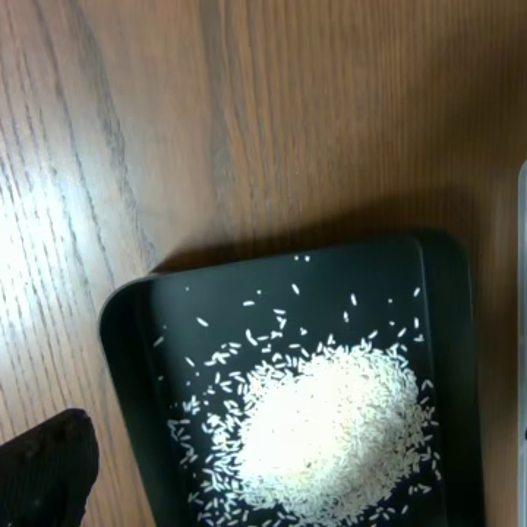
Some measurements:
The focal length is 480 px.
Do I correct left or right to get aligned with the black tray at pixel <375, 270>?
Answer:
right
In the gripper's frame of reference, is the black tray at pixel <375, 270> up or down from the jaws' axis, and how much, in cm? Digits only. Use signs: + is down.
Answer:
5.4
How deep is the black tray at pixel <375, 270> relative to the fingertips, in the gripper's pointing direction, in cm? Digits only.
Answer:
17.9
